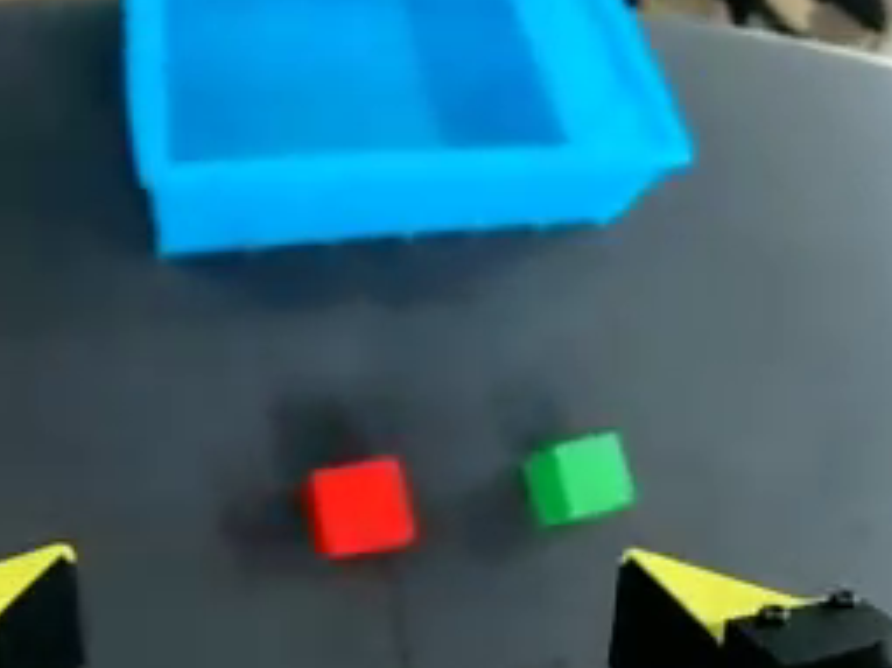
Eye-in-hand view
If the red cube near (358, 501) were pulled directly toward the green cube near (575, 480), would it move to the left or right in the image? right
Seen from the camera, which direction should I sweep my arm to get from the green cube near (575, 480) over to the red cube near (358, 501): right or left? left
If you moved each item into the custom-cut foam slot meant for the other, which would drop in easily, the blue plastic box near (365, 61) or the red cube near (358, 501)? the red cube
If you moved each item into the custom-cut foam slot meant for the other, which would drop in easily, the blue plastic box near (365, 61) or the red cube near (358, 501)? the red cube
